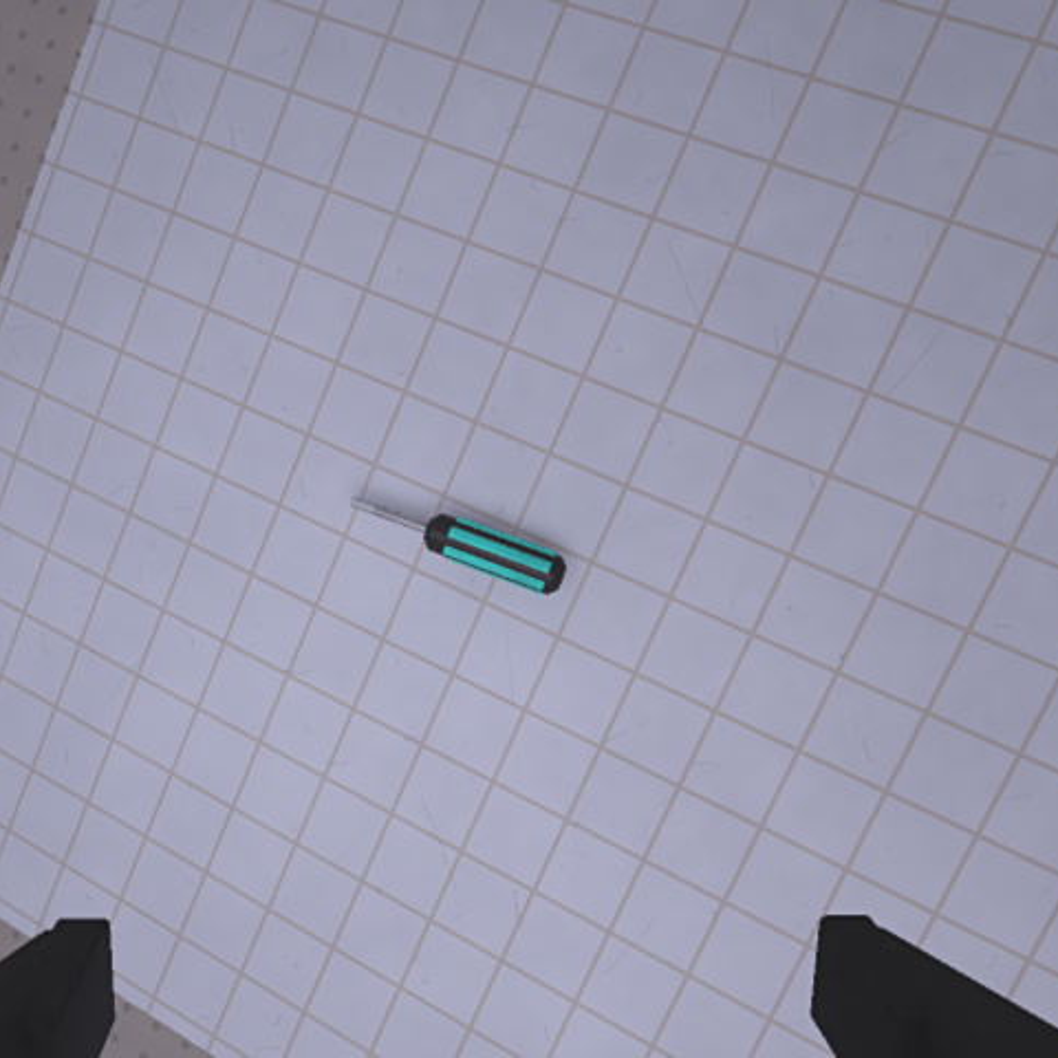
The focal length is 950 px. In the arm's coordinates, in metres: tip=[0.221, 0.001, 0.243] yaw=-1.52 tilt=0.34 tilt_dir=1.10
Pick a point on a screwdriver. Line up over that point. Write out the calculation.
Screwdriver: at (481, 549)
Spot straight below the gripper: (603, 672)
Gap right in the picture: about -0.045 m
Gap up in the picture: about 0.046 m
Picture right, in the arm's axes = (cos(yaw), sin(yaw)) = (cos(-1.52), sin(-1.52)) = (0.051, -0.999)
Picture up, in the arm's axes = (-sin(yaw), cos(yaw)) = (0.999, 0.051)
Move = gap right * picture right + gap up * picture up = -0.045 * (0.051, -0.999) + 0.046 * (0.999, 0.051) = (0.044, 0.047) m
Target = tip + move = (0.221, 0.001) + (0.044, 0.047) = (0.265, 0.048) m
Distance to move = sqrt(0.044^2 + 0.047^2) = 0.064 m
Already lined up (within 0.02 m)? 0.064 >= 0.02, so no
